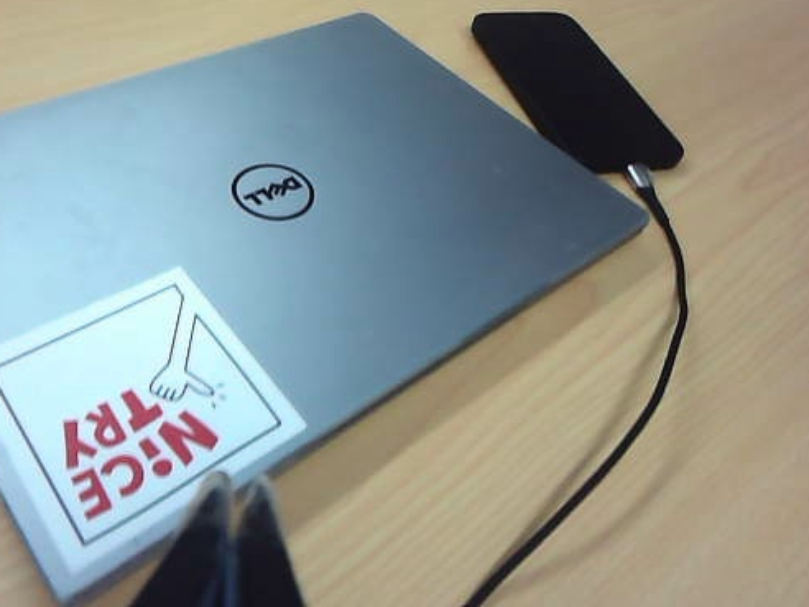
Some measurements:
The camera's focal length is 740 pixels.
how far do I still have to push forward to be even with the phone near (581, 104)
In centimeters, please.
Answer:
38.3 centimeters
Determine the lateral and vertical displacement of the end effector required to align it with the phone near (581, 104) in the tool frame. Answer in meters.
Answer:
0.177 meters to the right, 0.089 meters down
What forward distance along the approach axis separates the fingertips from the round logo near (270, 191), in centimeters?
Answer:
25.5 centimeters
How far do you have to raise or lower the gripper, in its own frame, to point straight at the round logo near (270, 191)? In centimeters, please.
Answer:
8.5 centimeters down
